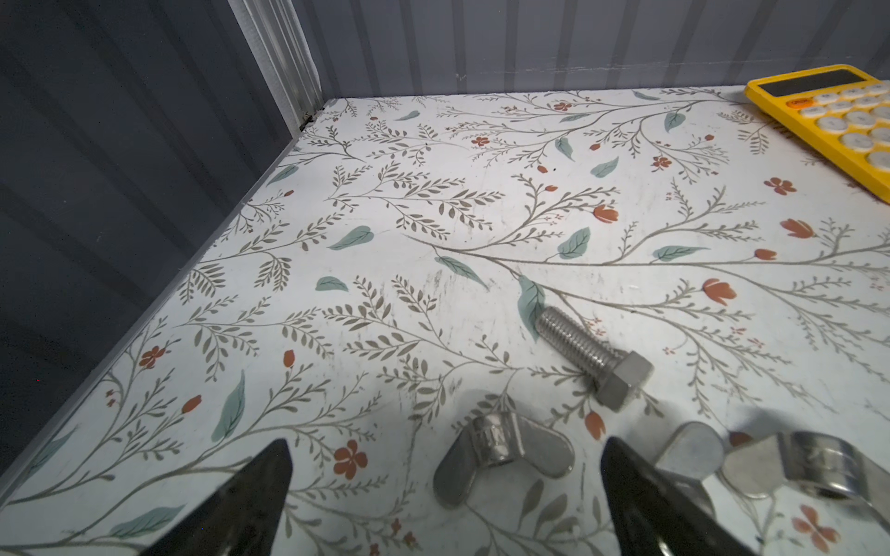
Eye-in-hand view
The gripper is, relative to the silver screw at (593, 358) in this image, on the left.
Side of the silver winged nut at (502, 451) the gripper is on (as seen in the image): left
Toward the silver screw at (593, 358), the silver winged nut at (502, 451) must move in the image in this vertical direction: up.
